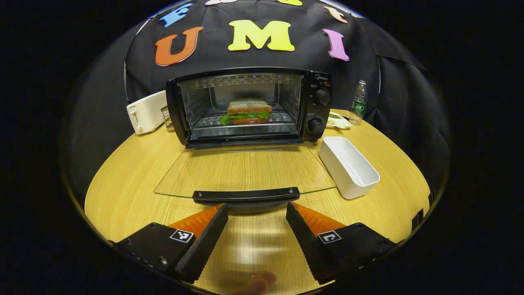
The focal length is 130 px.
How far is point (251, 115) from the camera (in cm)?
26.4
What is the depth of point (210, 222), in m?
0.095
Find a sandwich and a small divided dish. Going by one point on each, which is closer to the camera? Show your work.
Sandwich: pixel (248, 110), depth ≈ 25.8 cm
Small divided dish: pixel (353, 173), depth ≈ 20.5 cm
Depths: 20.5 < 25.8
Closer to the camera: small divided dish
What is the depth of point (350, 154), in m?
0.225
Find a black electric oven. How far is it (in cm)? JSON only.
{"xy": [293, 89], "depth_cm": 24.9}
